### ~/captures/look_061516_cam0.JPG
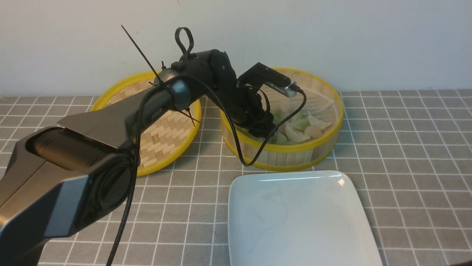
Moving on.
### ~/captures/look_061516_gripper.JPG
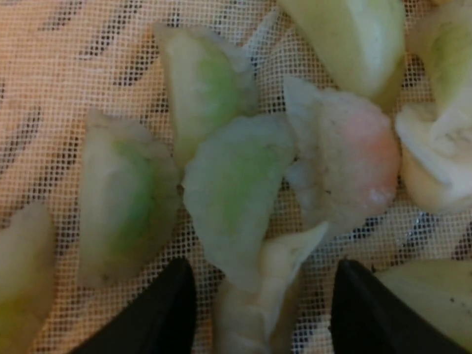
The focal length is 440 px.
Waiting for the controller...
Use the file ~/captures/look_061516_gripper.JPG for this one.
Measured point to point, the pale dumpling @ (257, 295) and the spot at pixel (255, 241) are 1.3 cm apart.
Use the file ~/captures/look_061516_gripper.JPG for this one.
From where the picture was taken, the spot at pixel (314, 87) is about 12.5 cm away.
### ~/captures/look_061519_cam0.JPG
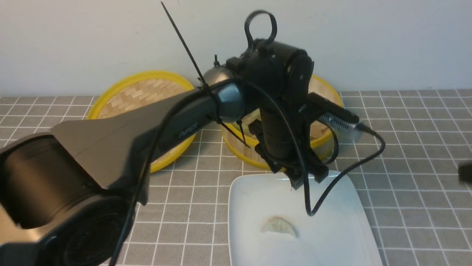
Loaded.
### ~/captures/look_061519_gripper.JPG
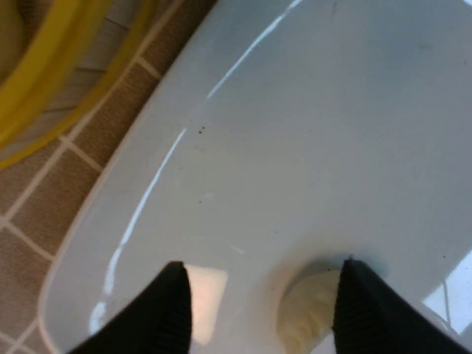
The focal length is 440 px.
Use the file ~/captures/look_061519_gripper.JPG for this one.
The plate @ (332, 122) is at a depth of 18.0 cm.
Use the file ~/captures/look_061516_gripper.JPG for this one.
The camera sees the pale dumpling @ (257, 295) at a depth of 10.8 cm.
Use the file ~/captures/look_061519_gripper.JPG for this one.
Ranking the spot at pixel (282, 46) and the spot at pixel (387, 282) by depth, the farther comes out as the spot at pixel (387, 282).
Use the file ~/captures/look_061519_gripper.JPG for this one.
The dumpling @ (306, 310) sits 18.6 cm from the camera.
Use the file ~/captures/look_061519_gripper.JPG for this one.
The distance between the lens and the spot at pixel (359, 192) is 18.8 cm.
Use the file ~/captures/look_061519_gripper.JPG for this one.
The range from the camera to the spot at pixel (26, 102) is 11.5 cm.
